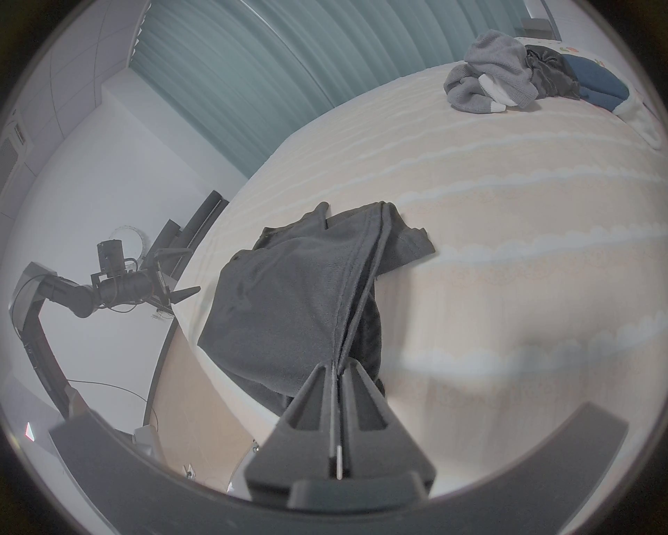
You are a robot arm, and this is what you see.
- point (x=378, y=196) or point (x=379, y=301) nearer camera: point (x=379, y=301)
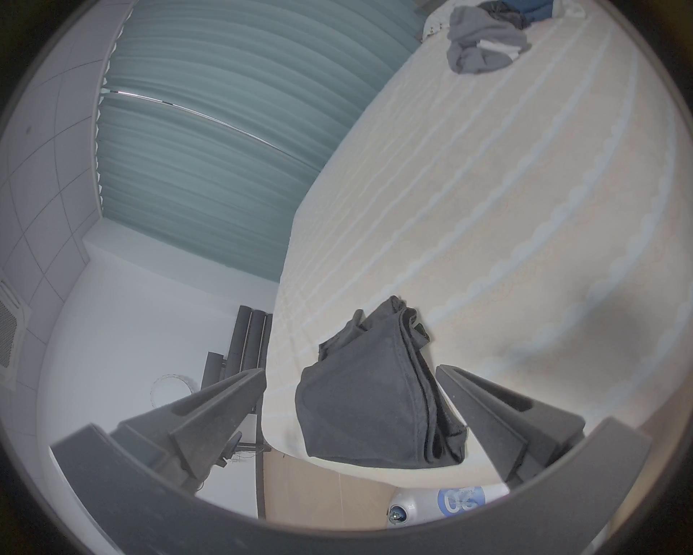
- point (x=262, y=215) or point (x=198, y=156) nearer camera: point (x=198, y=156)
